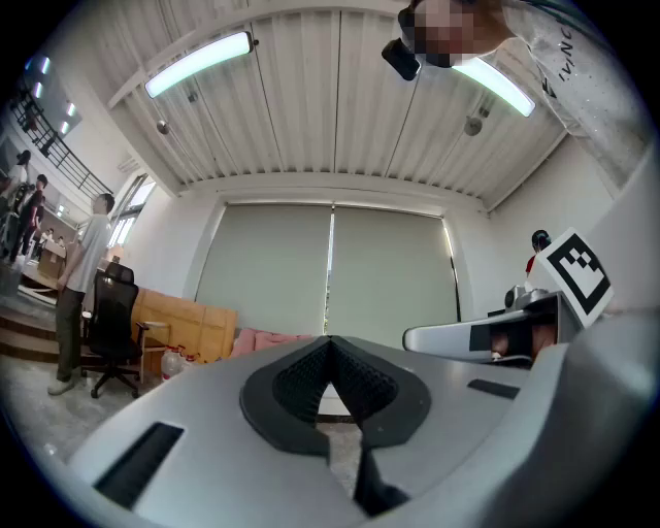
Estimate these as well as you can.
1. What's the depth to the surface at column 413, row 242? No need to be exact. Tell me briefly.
Roughly 1.9 m from the viewpoint.
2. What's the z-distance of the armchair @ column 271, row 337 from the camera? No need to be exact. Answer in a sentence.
The armchair @ column 271, row 337 sits about 1.2 m away.
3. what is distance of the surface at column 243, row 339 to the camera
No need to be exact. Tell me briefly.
About 1.1 m from the camera.
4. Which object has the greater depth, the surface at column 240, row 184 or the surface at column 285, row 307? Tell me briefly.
Farther: the surface at column 240, row 184
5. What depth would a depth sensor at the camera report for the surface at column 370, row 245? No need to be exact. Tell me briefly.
1.9 m or so.
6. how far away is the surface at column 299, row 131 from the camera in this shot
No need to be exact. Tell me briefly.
1.4 m from the camera.
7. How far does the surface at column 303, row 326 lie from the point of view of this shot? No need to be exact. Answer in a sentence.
It's about 1.6 m away.
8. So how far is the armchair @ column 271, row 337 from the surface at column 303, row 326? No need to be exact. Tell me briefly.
Roughly 0.4 m in a straight line.
